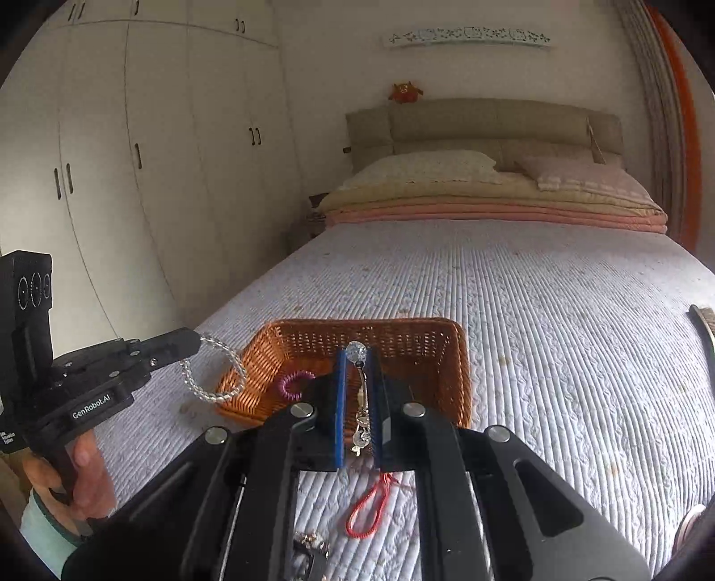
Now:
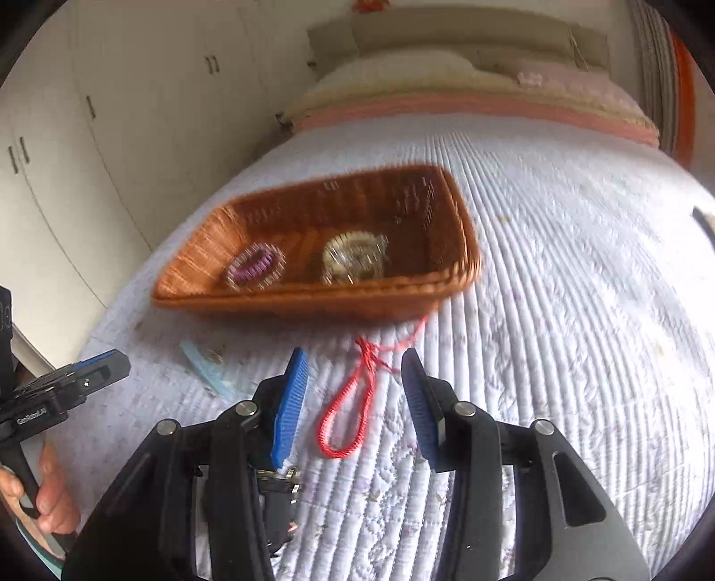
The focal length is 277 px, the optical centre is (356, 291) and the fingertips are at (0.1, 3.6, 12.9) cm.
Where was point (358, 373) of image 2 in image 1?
[377, 485]
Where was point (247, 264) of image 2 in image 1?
[292, 385]
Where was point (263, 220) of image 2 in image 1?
[305, 344]
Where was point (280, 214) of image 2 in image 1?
[320, 341]
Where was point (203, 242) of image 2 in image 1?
[254, 357]
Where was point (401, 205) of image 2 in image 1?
[420, 351]
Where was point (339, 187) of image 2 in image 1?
[372, 329]
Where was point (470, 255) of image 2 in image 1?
[465, 410]
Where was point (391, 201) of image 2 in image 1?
[413, 346]
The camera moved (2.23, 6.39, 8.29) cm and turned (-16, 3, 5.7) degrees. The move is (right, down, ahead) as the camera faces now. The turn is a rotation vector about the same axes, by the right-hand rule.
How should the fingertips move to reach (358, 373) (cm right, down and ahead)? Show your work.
In image 1: (377, 485)
Lens distortion: too large to triangulate
Depth ≈ 18.9 cm
Right of the camera ≈ 0.1 cm
Down from the camera ≈ 5.8 cm
From the fingertips = (right, down, depth) - fingertips = (0.1, 5.8, 18.9) - (0.1, 3.6, 12.9) = (0.0, 2.2, 6.0) cm
If I closed now, would that point be between the fingertips? no
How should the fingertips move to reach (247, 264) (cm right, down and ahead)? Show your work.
In image 1: (292, 385)
Lens distortion: too large to triangulate
Depth ≈ 26.9 cm
Right of the camera ≈ -11.3 cm
Down from the camera ≈ -2.7 cm
From the fingertips = (right, down, depth) - fingertips = (-11.3, -2.7, 26.9) - (0.1, 3.6, 12.9) = (-11.4, -6.3, 14.0) cm
If I closed now, would that point be between the fingertips? no
